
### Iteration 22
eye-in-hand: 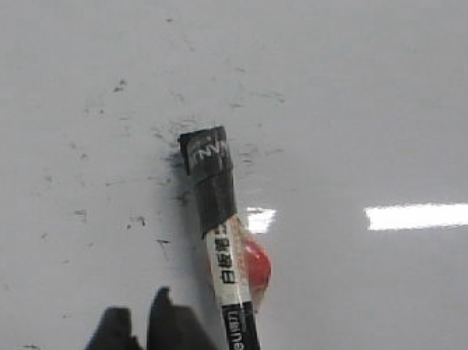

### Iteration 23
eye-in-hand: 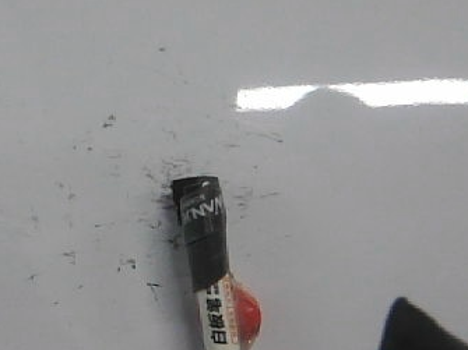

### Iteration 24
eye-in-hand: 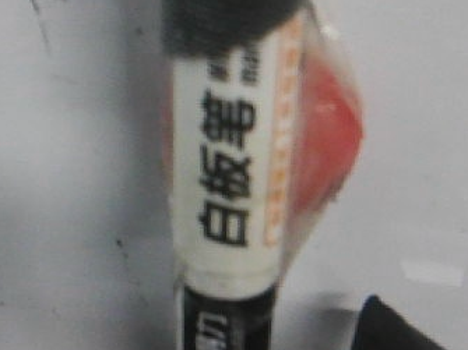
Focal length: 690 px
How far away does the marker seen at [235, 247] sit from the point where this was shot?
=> 89 mm
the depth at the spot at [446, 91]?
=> 106 mm
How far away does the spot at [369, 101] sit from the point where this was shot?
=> 106 mm
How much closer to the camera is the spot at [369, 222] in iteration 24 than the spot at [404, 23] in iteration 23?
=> 205 mm
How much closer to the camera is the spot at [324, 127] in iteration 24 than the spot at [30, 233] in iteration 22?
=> 226 mm
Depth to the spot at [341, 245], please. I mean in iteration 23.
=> 324 mm
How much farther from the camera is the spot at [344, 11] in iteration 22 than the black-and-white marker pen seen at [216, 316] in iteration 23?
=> 49 mm
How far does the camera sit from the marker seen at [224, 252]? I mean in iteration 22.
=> 302 mm
